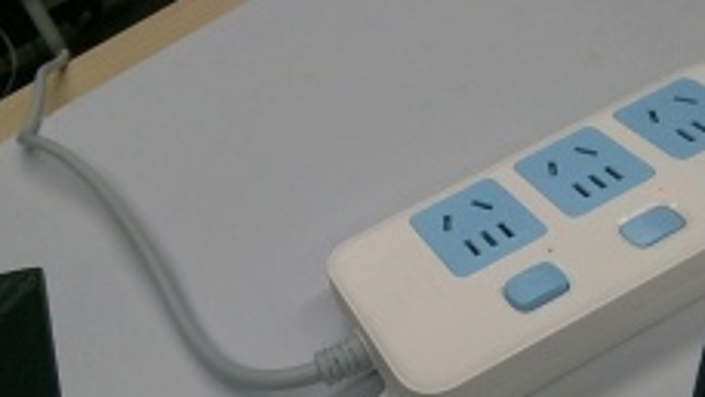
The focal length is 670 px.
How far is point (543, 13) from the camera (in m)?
0.337
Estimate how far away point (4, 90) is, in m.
1.698
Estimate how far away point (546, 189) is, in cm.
22.3
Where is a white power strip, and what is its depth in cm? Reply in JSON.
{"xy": [500, 281], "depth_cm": 20.4}
